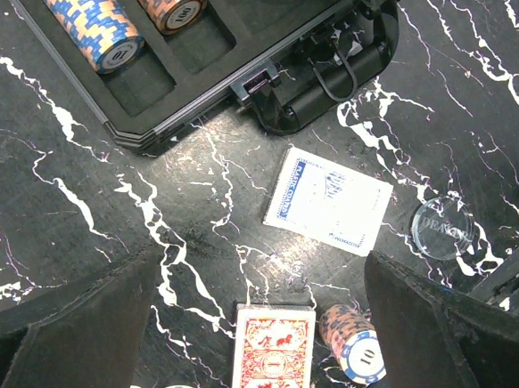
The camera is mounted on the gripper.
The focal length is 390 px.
<question>To center the gripper on the blue-backed deck at (328,200), go left or right?
A: right
B: left</question>
<answer>A</answer>
<question>How far is it, along the gripper's heading, from the fingertips to the red-backed deck at (272,359)?
A: 28 mm
B: 16 mm</question>
<answer>A</answer>
<question>How far does the case handle at (330,78) lie from the point of view of this shot?
A: 454 mm
B: 309 mm</question>
<answer>B</answer>
<question>Tool tip moves 300 mm along its heading. Still short of the blue-backed deck at (328,200) afterwards?
A: No
B: Yes</question>
<answer>A</answer>
<question>In the left-right direction, how far is the red-backed deck at (272,359) from the fingers? Give it in millimetres.</question>
<answer>right: 9 mm</answer>
